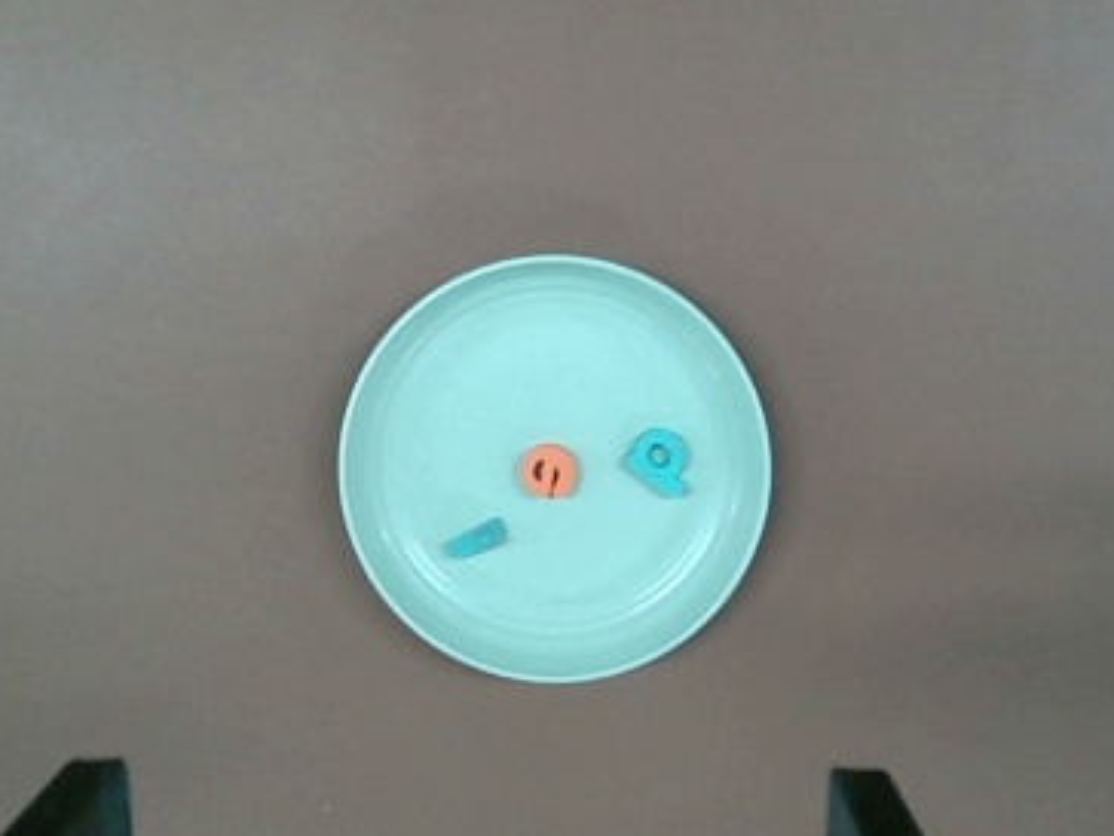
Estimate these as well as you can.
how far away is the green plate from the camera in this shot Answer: 55.9 cm
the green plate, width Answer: 19.8 cm
